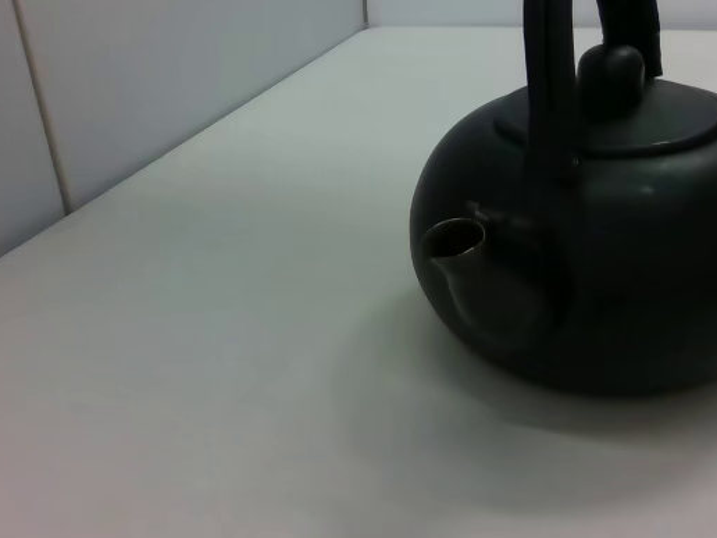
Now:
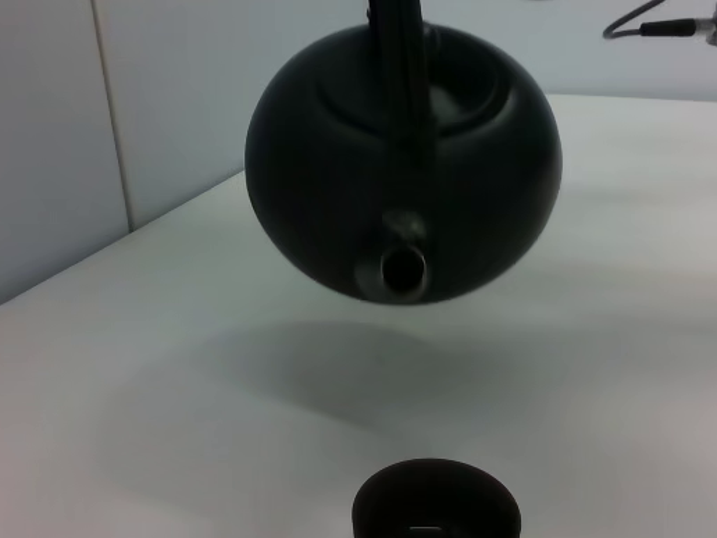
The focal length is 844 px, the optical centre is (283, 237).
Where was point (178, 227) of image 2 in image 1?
[124, 206]
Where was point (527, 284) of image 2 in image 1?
hidden
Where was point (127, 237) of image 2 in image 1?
[62, 221]
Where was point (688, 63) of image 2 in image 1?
out of view
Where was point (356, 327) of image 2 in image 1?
[348, 337]
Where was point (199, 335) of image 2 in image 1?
[150, 355]
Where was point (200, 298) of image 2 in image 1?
[151, 302]
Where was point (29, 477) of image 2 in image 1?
out of view
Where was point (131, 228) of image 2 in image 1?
[67, 210]
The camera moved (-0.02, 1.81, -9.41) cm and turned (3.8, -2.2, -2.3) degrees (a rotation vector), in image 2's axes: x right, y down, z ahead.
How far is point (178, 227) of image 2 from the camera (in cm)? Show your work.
Same point in image 1: (124, 206)
Lens distortion: small
Corrected for the turn = (124, 206) rotated by (-3.8, 2.2, 2.3) degrees = (158, 256)
Parallax in y = 256 − 227 = 29 px
Pixels from centre = 256 − 237 = 19 px
Depth = (focal length × move down − pixels from centre × move ahead) / parallax = (844 × 1.81 − 19 × (-9.41)) / 29 = (1527.64 − (-178.79)) / 29 = 1706.43 / 29 = 58.8 cm
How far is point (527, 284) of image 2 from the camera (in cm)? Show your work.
Same point in image 1: hidden, so can't triangulate
Depth by eye ≈ 45.4 cm
